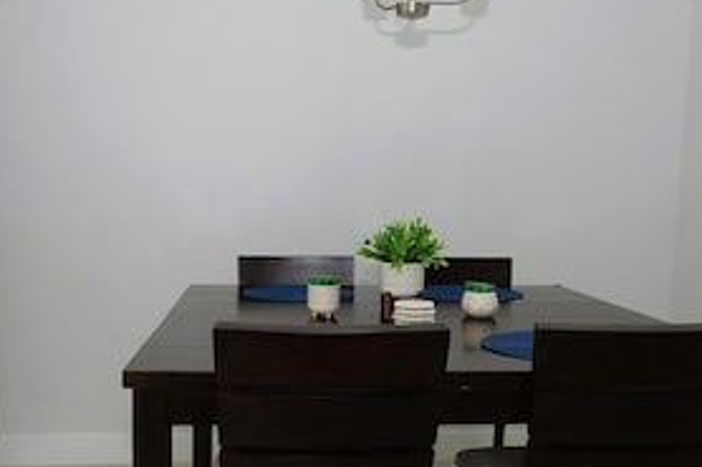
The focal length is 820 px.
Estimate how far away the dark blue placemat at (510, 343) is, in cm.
185.2
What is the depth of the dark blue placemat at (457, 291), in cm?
264.3
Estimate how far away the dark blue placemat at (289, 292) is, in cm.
263.5
